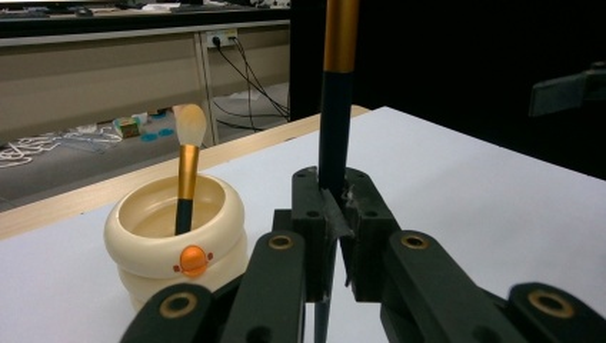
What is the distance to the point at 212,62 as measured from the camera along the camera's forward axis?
5.316 feet

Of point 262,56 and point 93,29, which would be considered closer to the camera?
point 93,29

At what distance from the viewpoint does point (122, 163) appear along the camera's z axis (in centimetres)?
173.8

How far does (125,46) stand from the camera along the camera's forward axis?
1359 mm

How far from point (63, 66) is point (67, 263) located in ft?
4.312

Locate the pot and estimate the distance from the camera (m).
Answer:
(175, 242), 0.203 m

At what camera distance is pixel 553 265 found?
0.319 m

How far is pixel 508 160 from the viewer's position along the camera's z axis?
0.502 meters

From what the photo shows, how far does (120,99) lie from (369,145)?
1.363 metres

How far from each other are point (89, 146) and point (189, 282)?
2.107 metres

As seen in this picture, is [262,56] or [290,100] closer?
[290,100]

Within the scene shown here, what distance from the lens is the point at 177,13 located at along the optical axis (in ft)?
3.368

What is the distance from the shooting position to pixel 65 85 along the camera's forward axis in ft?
4.230

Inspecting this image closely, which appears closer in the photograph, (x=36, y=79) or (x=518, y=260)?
(x=518, y=260)

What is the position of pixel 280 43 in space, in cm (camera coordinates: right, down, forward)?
(-12.9, -74.4, 179.5)

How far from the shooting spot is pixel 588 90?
22.6 cm

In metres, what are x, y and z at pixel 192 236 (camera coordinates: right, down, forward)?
(-0.074, 0.043, 0.208)

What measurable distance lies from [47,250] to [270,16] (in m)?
1.214
